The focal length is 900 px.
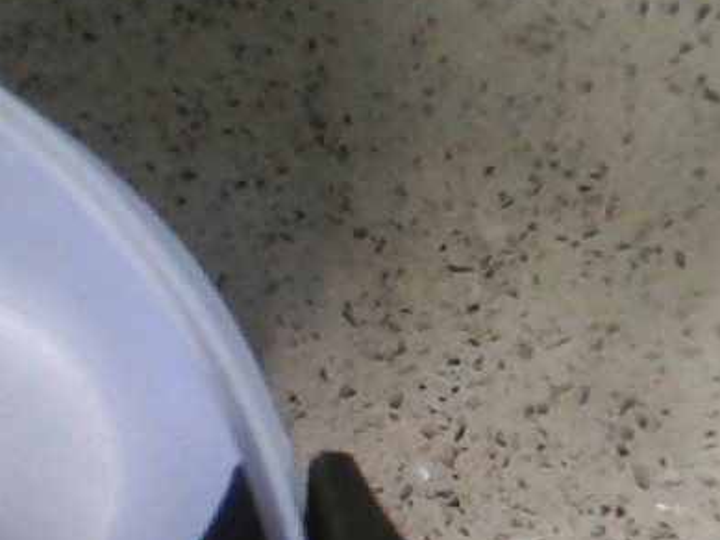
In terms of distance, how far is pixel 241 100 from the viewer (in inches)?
6.55

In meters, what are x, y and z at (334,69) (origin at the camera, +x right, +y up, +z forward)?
(-0.005, 0.037, 0.166)

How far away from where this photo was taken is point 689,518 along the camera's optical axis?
0.531ft

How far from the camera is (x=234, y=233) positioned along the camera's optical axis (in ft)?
0.547

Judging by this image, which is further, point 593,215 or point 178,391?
point 593,215

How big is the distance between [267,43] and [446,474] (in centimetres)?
8.5

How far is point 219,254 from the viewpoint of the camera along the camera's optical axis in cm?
16.7

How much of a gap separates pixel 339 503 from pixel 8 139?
0.062m

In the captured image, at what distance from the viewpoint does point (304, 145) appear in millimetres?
166

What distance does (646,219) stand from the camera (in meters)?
0.162

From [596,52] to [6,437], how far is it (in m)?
0.120

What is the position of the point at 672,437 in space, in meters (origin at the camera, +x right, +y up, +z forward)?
(0.054, -0.029, 0.162)

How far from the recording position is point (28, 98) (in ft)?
0.551

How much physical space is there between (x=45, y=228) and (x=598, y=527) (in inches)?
4.21

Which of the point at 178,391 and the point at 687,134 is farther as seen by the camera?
the point at 687,134

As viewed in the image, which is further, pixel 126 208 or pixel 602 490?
pixel 602 490

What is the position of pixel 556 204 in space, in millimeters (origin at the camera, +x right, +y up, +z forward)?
(35, 12, 163)

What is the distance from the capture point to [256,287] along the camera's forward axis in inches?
6.55

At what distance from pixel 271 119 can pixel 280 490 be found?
0.085 metres

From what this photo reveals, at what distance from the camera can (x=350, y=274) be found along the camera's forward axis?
16.5 centimetres

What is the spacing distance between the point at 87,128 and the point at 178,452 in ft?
0.224
